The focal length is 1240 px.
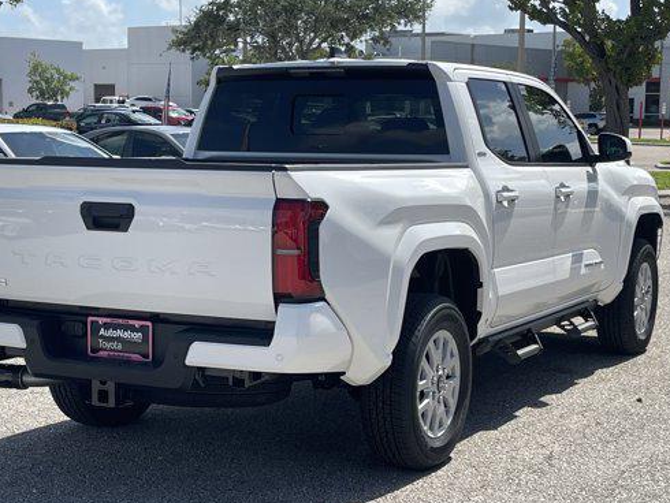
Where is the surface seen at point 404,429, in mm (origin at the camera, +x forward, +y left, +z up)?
(5801, -325, -839)

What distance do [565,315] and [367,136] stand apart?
6.42ft

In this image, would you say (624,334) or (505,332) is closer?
(505,332)

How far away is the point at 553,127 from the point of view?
316 inches

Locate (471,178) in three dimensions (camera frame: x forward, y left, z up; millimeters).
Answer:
(6588, -722, 388)

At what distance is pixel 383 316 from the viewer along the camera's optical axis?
556cm

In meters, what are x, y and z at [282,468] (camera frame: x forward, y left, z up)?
(6.19, 0.26, -1.09)

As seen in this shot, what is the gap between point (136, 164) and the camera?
549 cm

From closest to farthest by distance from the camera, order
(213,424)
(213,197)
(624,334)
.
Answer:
(213,197), (213,424), (624,334)

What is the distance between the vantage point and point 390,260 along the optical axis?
221 inches

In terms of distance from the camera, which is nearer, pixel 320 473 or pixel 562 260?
pixel 320 473

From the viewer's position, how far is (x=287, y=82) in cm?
725

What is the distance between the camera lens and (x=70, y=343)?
18.9ft

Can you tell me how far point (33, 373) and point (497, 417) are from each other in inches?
113

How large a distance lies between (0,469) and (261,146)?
243cm

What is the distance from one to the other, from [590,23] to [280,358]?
803 inches

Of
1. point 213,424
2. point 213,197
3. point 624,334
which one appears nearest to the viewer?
point 213,197

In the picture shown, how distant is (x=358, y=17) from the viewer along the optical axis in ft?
142

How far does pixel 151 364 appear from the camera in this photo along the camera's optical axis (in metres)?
5.47

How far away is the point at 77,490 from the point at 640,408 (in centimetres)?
352

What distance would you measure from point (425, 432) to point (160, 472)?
133cm

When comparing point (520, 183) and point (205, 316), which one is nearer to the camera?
point (205, 316)

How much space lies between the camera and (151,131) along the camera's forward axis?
17.5m
